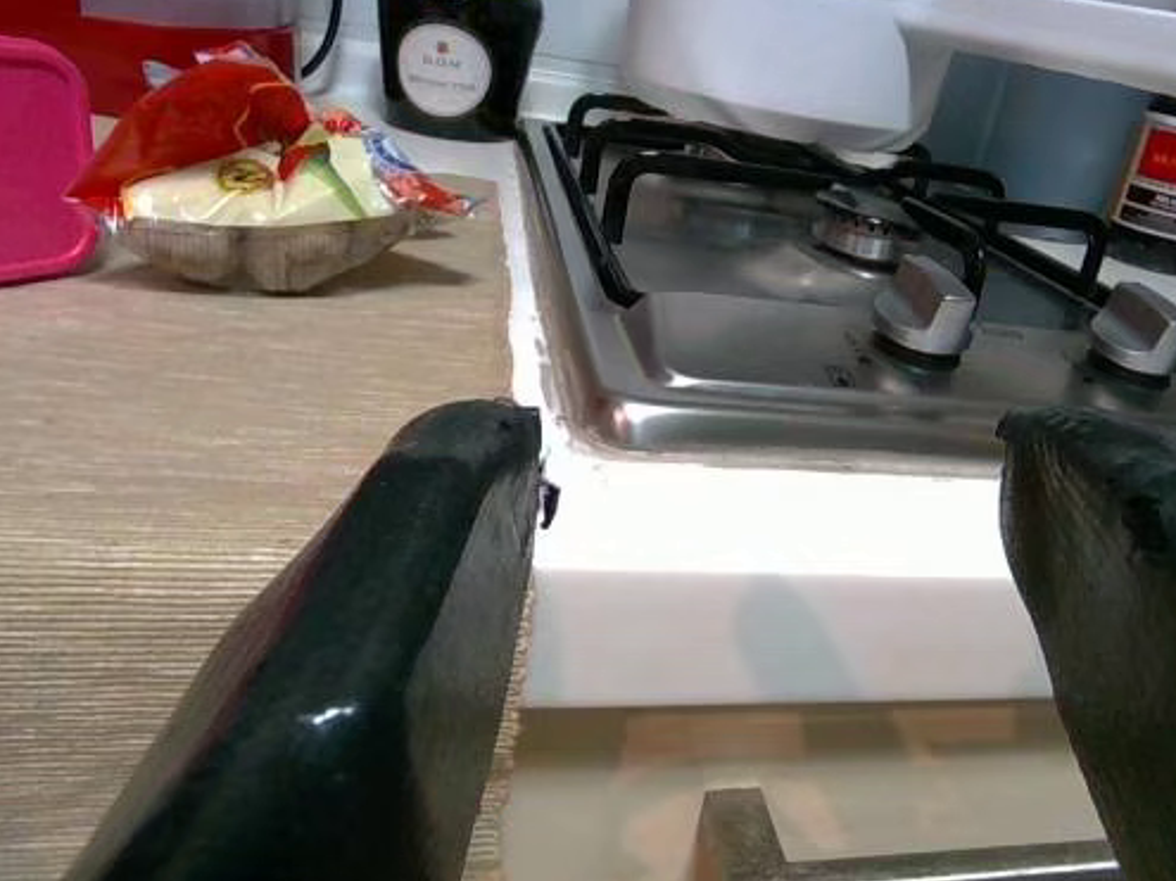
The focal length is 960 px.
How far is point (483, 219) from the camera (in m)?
0.428
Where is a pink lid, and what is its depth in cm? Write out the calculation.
Position in the image: (15, 98)
Edge pixels: (20, 39), (20, 279)
Span in pixels = 279 − 39 = 240 px
Real span ≈ 6.4 cm
Distance = focal length × real span ÷ span in pixels = 960 × 6.4 ÷ 240 = 25.6 cm
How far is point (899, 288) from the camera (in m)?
0.298
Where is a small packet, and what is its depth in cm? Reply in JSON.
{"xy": [219, 181], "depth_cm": 27.4}
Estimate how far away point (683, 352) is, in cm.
26.8
